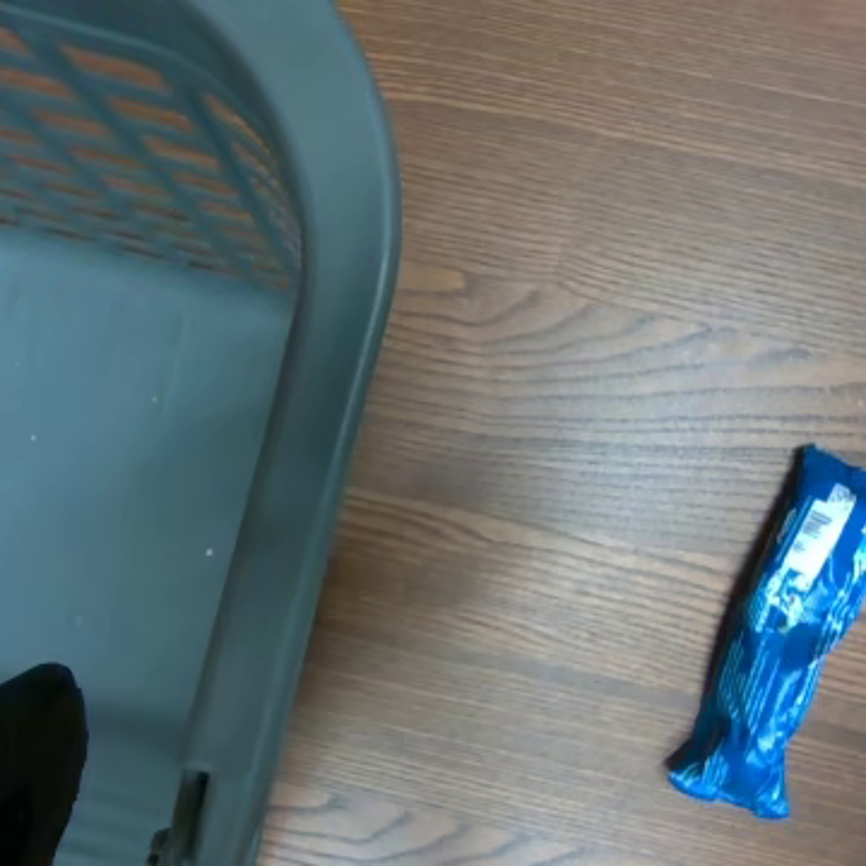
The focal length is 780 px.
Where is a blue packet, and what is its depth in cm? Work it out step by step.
Pixel: (847, 506)
Edge pixels: (722, 798), (858, 469)
Span in the image = sqrt((858 - 722)^2 + (798 - 469)^2) = 356 px
True span: about 18.0 cm
Distance from the camera = focal length * true span / span in the image = 780 * 18.0 / 356 = 39.4 cm
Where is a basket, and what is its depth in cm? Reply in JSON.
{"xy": [56, 208], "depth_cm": 34.8}
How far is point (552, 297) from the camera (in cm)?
41.6
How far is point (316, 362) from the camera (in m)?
0.132
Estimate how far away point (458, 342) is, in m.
0.416
